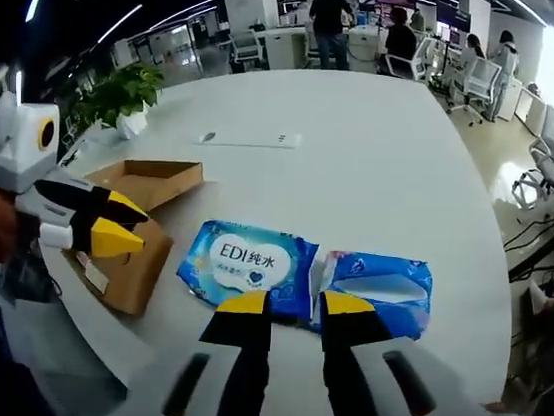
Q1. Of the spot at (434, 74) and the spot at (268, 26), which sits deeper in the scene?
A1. Ranking the spot at (434, 74) and the spot at (268, 26) by depth, the farther comes out as the spot at (268, 26).

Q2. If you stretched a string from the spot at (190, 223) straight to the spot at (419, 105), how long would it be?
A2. As the crow flies, the spot at (190, 223) to the spot at (419, 105) is 73 centimetres.

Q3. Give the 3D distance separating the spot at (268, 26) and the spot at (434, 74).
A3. As the crow flies, the spot at (268, 26) to the spot at (434, 74) is 369 centimetres.

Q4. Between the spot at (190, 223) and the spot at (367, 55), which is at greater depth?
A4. Between the spot at (190, 223) and the spot at (367, 55), the one lying at greater depth is the spot at (367, 55).

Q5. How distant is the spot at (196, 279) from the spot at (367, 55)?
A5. The direct distance between the spot at (367, 55) and the spot at (196, 279) works out to 303 centimetres.

